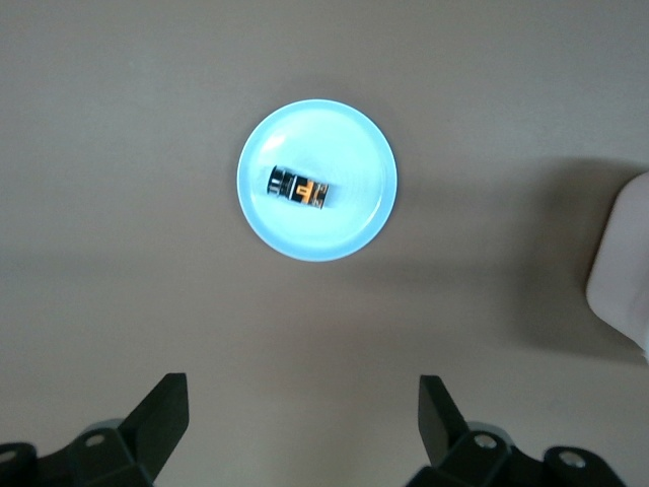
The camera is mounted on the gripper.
- How far ahead of your fingertips is the light blue plate at (318, 139), counting only the way the gripper faces (meters)? Tell me briefly.
- Roughly 0.308 meters.
- How far vertically does the light blue plate at (318, 139) sit from the gripper's forward line, in the gripper's own frame (meters)? Tell me briefly.
- About 0.162 meters up.
